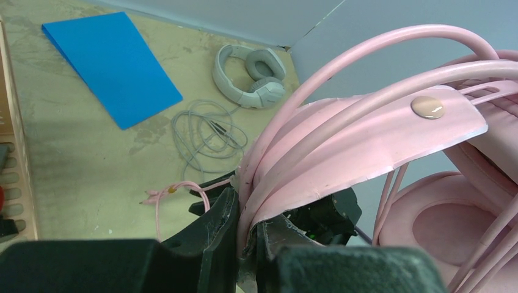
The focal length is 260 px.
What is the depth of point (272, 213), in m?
0.09
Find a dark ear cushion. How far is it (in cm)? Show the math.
Position in the image: (263, 66)
Opposite edges: (245, 65), (280, 65)
Span in pixels = 280 - 245 = 35 px
True span ≈ 10.1 cm
Distance = focal length × true span / span in pixels = 260 × 10.1 / 35 = 75.0 cm
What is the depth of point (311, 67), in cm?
89.8
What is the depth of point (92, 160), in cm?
45.6
